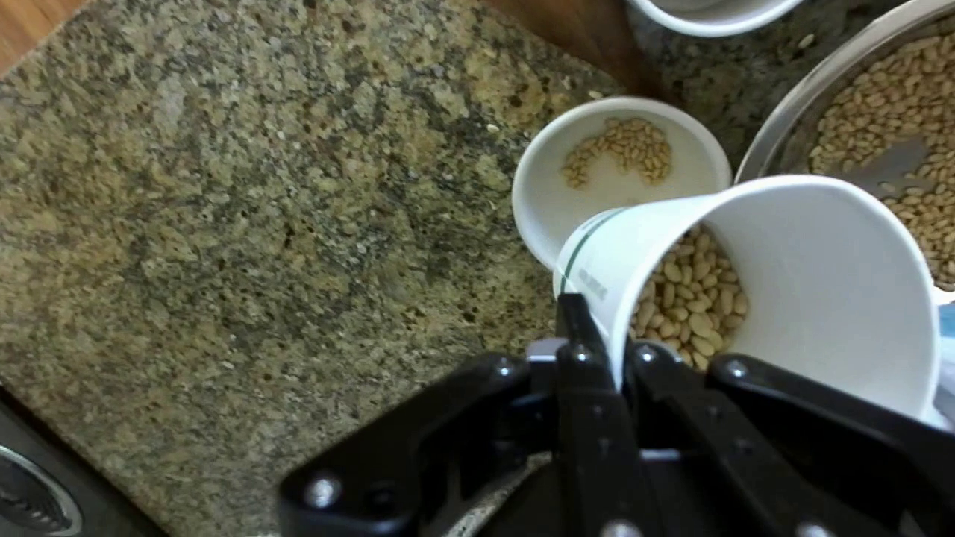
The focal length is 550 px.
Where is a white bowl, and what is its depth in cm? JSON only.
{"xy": [555, 207], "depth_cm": 38.2}
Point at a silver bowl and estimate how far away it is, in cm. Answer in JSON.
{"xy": [780, 157], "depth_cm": 30.7}
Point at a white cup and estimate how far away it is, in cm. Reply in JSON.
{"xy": [840, 325], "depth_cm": 17.7}
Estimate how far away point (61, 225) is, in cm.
54.8
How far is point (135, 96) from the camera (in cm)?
44.6
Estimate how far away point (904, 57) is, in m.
0.299
